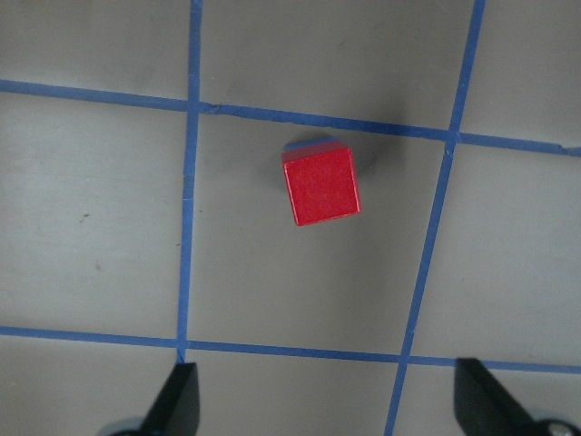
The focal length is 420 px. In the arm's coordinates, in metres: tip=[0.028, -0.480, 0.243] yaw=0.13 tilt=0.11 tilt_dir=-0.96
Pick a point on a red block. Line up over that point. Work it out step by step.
Red block: pixel (320, 168)
Going straight down, the gripper lands at: (291, 223)
Offset right in the image ~ 0.017 m
Offset up in the image ~ 0.061 m
Image right, in the arm's axes = (cos(yaw), sin(yaw)) = (cos(0.13), sin(0.13)) = (0.992, 0.130)
Image up, in the arm's axes = (-sin(yaw), cos(yaw)) = (-0.130, 0.992)
Move = offset right * image right + offset up * image up = 0.017 * (0.992, 0.130) + 0.061 * (-0.130, 0.992) = (0.009, 0.063) m
Goal = tip + move = (0.028, -0.480) + (0.009, 0.063) = (0.037, -0.417) m
Length of the move = sqrt(0.009**2 + 0.063**2) = 0.064 m
Lined up already (within 0.02 m)? 0.064 >= 0.02, so no
